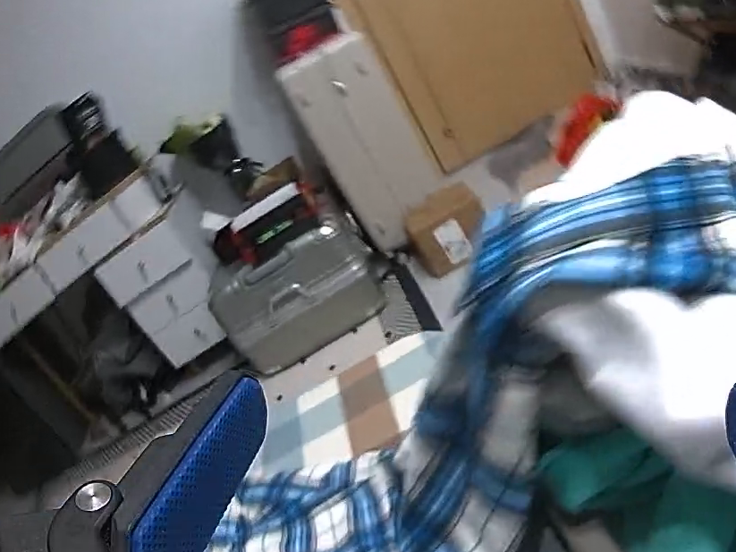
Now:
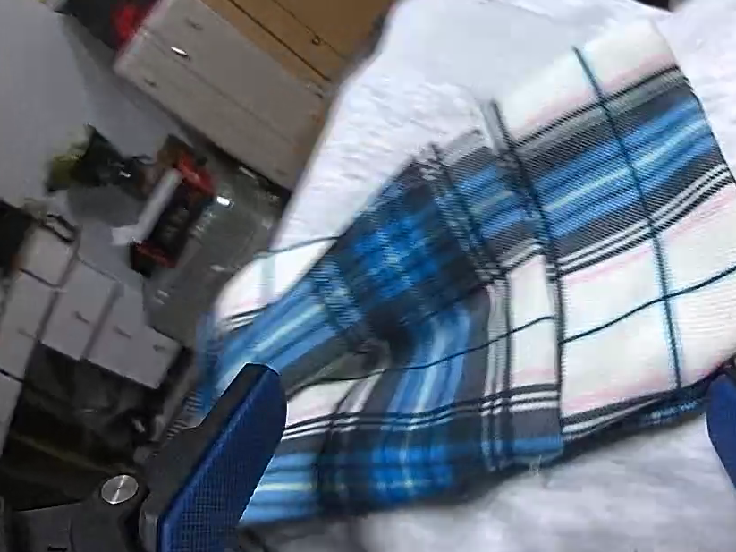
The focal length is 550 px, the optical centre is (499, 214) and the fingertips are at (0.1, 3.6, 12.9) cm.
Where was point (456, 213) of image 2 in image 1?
[700, 182]
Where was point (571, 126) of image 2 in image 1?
out of view
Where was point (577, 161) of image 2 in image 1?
out of view
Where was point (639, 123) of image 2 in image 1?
out of view
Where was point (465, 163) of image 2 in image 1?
[709, 164]
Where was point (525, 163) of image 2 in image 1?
out of view
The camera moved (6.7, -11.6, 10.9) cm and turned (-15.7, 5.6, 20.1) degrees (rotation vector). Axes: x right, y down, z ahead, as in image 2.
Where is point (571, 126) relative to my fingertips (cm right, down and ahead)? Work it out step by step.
Match in image 1: out of view, so can't triangulate
Estimated depth ≈ 14.0 cm
Right of the camera = (x - centre x) · depth / focal length = (571 - 499) · 14.0 / 550 = 1.8 cm
Down from the camera = (y - centre y) · depth / focal length = (126 - 214) · 14.0 / 550 = -2.2 cm
From the fingertips = (right, down, depth) - fingertips = (1.8, -2.2, 14.0) - (0.1, 3.6, 12.9) = (1.7, -5.8, 1.1) cm
Is that point where the fingertips would close? no
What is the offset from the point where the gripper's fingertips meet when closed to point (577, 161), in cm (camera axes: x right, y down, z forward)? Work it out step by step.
Match in image 1: out of view, so can't triangulate
Estimated depth ≈ 13.7 cm
Right of the camera = (x - centre x) · depth / focal length = (577 - 499) · 13.7 / 550 = 1.9 cm
Down from the camera = (y - centre y) · depth / focal length = (161 - 214) · 13.7 / 550 = -1.3 cm
From the fingertips = (right, down, depth) - fingertips = (1.9, -1.3, 13.7) - (0.1, 3.6, 12.9) = (1.8, -4.9, 0.8) cm
Is that point where the fingertips would close? no
